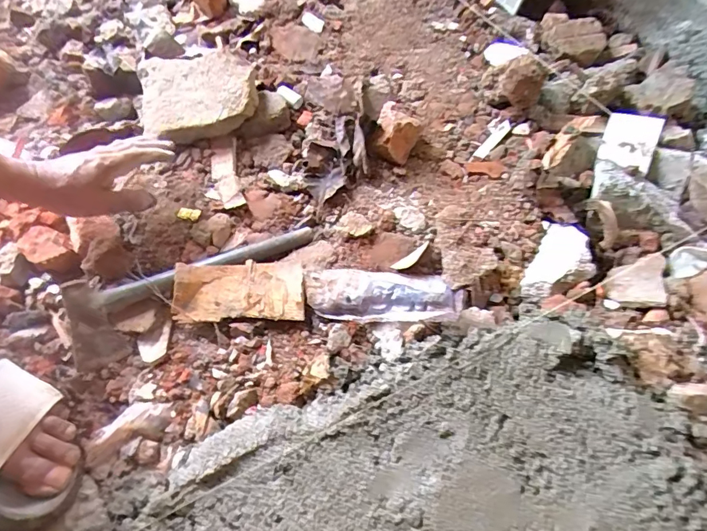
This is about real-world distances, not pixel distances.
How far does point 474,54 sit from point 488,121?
0.520 ft

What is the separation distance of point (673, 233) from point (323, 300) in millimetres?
441

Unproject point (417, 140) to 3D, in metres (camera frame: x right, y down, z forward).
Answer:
(0.089, -0.173, 0.625)

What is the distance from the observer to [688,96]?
61.4cm

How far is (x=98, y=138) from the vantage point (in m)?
0.587

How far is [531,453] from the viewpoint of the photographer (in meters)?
0.402

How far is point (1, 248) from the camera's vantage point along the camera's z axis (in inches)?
21.53

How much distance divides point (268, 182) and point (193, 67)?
0.183m

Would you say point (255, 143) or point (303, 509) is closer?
point (303, 509)

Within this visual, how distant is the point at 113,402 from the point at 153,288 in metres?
0.124

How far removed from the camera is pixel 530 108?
636 millimetres

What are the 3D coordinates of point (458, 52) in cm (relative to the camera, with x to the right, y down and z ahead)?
(17.1, -34.7, 73.8)

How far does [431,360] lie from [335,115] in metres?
0.360

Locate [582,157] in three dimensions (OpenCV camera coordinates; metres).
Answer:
(0.307, -0.144, 0.606)

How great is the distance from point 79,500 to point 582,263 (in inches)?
22.54

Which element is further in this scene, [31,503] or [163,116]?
[163,116]

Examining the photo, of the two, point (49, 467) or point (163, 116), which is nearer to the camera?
point (49, 467)

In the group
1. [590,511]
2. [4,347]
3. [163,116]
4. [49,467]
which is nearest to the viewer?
[590,511]

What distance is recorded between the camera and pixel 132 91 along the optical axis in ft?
2.161

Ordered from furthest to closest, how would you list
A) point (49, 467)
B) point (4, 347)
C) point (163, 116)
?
point (163, 116) > point (4, 347) > point (49, 467)

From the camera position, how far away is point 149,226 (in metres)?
0.557

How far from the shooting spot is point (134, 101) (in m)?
0.660

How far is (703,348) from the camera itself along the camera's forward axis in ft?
1.569
